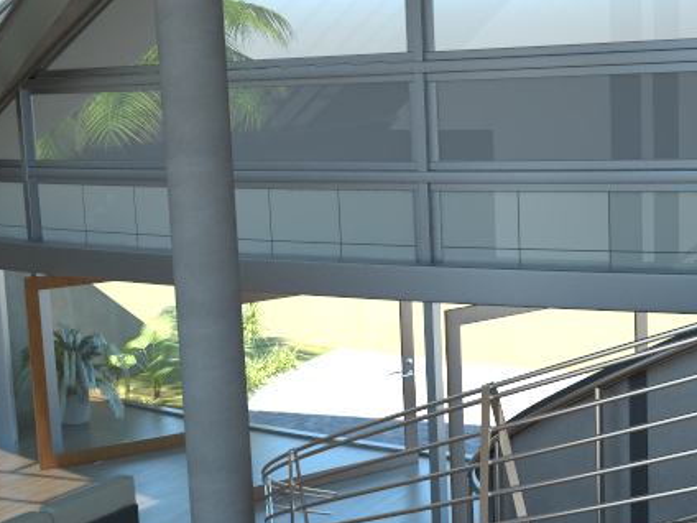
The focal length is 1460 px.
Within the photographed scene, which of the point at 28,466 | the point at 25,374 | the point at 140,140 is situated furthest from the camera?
the point at 25,374

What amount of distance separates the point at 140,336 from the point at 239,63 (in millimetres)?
3545

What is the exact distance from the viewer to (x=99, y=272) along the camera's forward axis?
14008 mm

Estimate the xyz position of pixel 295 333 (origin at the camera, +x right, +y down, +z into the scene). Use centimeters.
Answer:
(-49, 66, 1341)

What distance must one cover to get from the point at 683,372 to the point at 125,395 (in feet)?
32.0

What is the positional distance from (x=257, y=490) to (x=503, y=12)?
491 cm

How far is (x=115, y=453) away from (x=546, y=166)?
238 inches

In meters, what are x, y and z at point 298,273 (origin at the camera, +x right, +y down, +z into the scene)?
(-0.43, 0.11, 12.48)

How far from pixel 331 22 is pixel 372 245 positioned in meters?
1.90

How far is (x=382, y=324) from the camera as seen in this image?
13952mm

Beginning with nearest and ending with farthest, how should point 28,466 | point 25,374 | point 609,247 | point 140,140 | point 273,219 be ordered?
point 609,247
point 273,219
point 140,140
point 28,466
point 25,374

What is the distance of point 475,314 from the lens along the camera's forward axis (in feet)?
38.1

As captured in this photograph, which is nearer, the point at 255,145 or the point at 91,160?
the point at 255,145

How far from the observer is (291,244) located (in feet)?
42.1

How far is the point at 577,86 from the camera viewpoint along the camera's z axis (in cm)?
1119

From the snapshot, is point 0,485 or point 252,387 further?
point 0,485

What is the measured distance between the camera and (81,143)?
14.4 m

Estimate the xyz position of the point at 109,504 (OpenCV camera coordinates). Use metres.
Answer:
(-1.77, 1.79, 10.70)

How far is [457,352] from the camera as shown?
37.8 ft

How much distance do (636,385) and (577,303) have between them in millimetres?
4797

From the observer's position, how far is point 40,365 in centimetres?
1460

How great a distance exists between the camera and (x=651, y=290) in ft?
35.5

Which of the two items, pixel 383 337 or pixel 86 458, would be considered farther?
pixel 86 458
